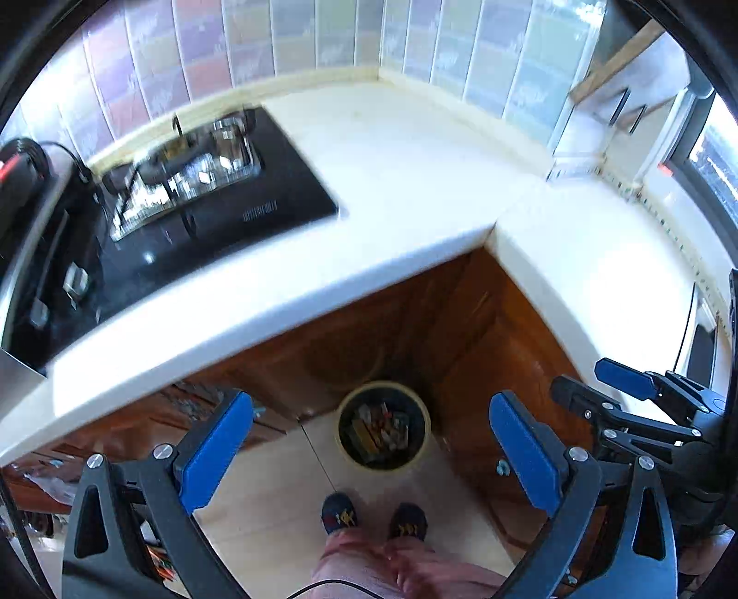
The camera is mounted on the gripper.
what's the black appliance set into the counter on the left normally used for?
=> cooking food
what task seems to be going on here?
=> it's not clear, but someone is standing at a kitchen counter with the grippers empty, maybe about to start a chore.
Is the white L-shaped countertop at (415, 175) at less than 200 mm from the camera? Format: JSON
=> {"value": false}
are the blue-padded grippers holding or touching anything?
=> no, the blue-padded jaws look open and empty.
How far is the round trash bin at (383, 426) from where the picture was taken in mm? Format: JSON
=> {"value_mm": 801}
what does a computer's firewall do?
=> filters network traffic
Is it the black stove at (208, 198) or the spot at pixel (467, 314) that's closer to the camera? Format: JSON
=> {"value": "black stove at (208, 198)"}
